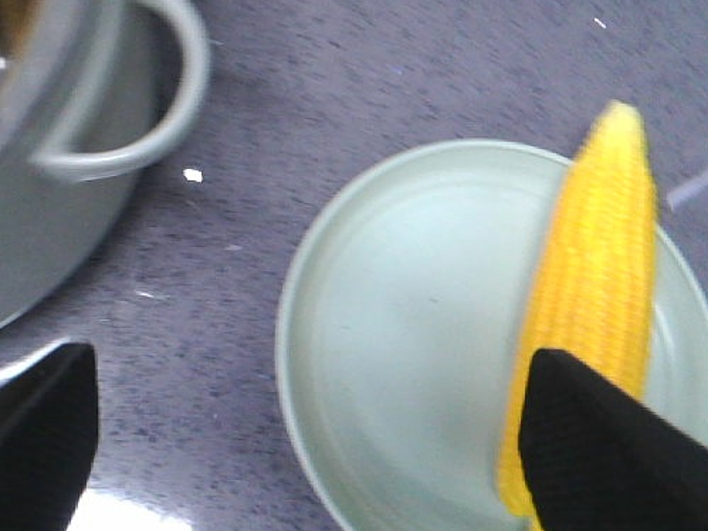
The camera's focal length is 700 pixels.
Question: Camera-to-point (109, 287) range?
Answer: ~12.5 inches

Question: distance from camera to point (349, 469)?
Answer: ~11.9 inches

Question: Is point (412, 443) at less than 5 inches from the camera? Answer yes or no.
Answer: No

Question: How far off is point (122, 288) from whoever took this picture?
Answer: ~12.5 inches

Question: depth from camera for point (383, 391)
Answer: ~12.6 inches

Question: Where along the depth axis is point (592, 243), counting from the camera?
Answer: ~11.7 inches

